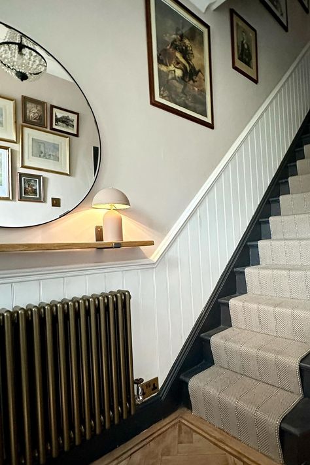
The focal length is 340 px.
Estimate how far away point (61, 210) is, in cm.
155.2
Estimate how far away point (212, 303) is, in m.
2.25
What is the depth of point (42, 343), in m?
1.41
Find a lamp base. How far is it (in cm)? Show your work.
Position in the image: (112, 226)
Opposite edges: (112, 209), (112, 241)
Span in pixels = 241 - 209 = 32 px
Physical span: about 14.9 cm
Depth = focal length * physical span / span in pixels = 340 * 14.9 / 32 = 158.3 cm
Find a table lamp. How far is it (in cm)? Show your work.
Position in the image: (112, 214)
Opposite edges: (109, 187), (114, 240)
Span in pixels = sqrt((114 - 109)^2 + (240 - 187)^2) = 53 px
Physical span: about 25.2 cm
Depth = focal length * physical span / span in pixels = 340 * 25.2 / 53 = 161.7 cm
